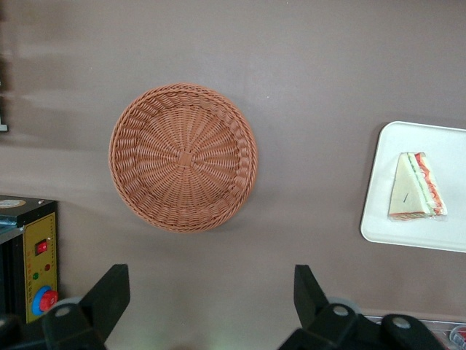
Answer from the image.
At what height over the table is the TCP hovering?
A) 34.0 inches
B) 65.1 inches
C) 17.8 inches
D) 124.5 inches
C) 17.8 inches

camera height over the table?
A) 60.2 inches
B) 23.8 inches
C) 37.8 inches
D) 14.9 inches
B) 23.8 inches

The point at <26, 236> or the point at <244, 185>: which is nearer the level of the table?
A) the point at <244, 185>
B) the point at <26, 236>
A) the point at <244, 185>

